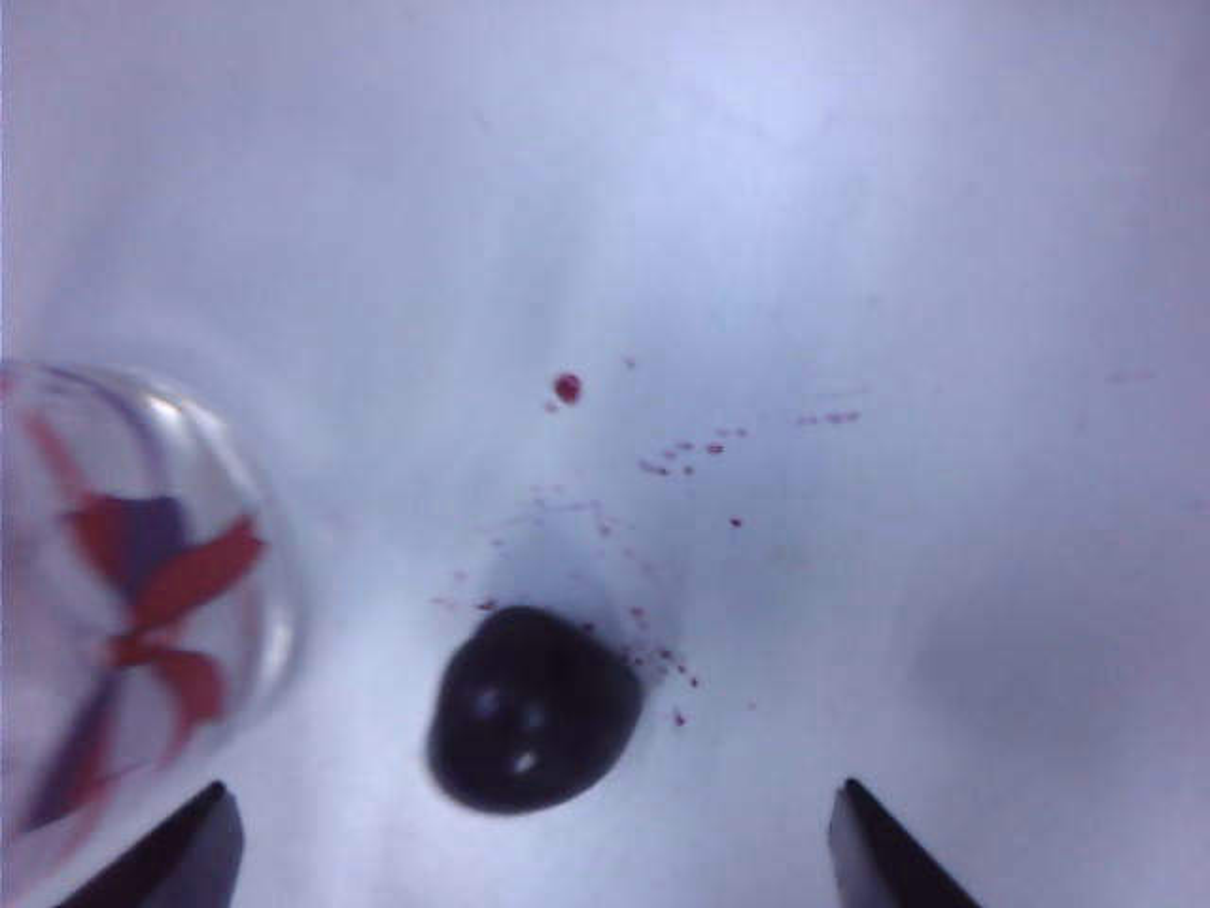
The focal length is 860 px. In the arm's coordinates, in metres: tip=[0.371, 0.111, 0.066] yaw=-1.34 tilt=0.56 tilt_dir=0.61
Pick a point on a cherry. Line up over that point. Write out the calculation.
Cherry: at (532, 710)
Where the gripper would land: (573, 739)
Gap right in the image ≈ -0.004 m
Gap up in the image ≈ 0.003 m
Image right, in the arm's axes = (cos(yaw), sin(yaw)) = (cos(-1.34), sin(-1.34)) = (0.229, -0.973)
Image up, in the arm's axes = (-sin(yaw), cos(yaw)) = (0.973, 0.229)
Move = gap right · image right + gap up · image up = -0.004 · (0.229, -0.973) + 0.003 · (0.973, 0.229) = (0.002, 0.005) m
New position = tip + move = (0.371, 0.111) + (0.002, 0.005) = (0.373, 0.116) m
Distance to move = √(0.002² + 0.005²) = 0.005 m
Lined up already (within 0.02 m)? 0.005 < 0.02, so yes
